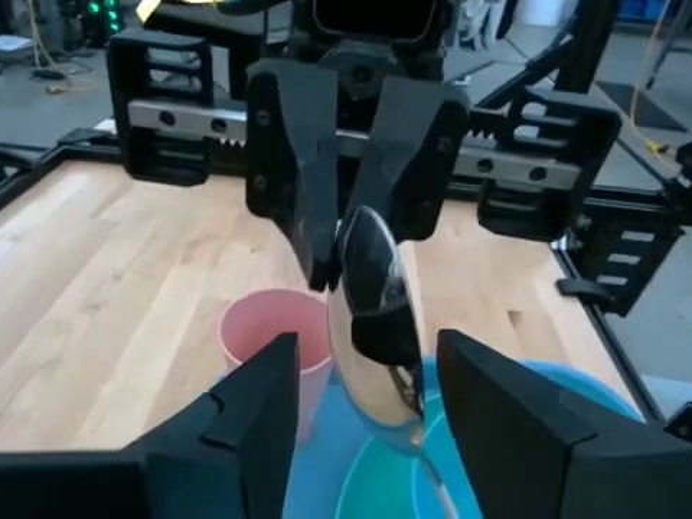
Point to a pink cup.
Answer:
[271,335]

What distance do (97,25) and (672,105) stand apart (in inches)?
192.16

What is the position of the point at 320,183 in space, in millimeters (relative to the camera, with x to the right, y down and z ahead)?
(-7, -20, 124)

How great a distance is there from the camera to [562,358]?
45.9 cm

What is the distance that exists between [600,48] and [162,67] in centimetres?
58.5

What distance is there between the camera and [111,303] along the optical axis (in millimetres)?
448

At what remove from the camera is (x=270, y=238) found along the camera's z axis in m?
0.57

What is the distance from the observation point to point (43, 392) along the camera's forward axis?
0.36 m

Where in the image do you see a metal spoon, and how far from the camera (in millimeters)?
[371,293], 99 millimeters

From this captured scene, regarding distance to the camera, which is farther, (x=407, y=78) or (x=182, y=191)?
(x=182, y=191)

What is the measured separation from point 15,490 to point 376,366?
0.07m

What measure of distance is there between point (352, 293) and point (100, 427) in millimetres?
325

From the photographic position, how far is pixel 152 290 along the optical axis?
0.47 metres

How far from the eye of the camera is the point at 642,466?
4.8 cm

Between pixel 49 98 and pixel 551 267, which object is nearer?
pixel 551 267

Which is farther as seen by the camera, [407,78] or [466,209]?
[466,209]

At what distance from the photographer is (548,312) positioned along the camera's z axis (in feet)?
1.70

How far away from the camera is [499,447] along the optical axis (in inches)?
3.05

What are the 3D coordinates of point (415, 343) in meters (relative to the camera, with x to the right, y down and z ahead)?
(0.014, 0.017, 0.097)
